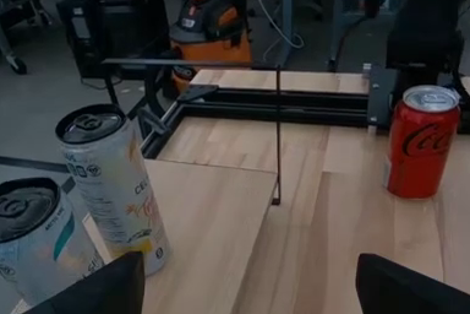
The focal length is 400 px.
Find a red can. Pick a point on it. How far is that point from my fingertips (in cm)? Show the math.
Where the fingertips would meet: at (262, 276), depth: about 11.0 cm
Red can: at (425, 122), depth: about 40.7 cm
Forward = object depth - fingertip depth = 40.7 - 11.0 = 29.7 cm
Right of the fingertips: about 19.6 cm
Down from the fingertips: about -10.6 cm
Total distance = sqrt(forward^2 + right^2 + down^2) = sqrt(29.7^2 + 19.6^2 + (-10.6)^2) = 37.1 cm
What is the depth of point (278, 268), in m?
0.427
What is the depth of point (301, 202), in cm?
50.0
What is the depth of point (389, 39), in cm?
51.1
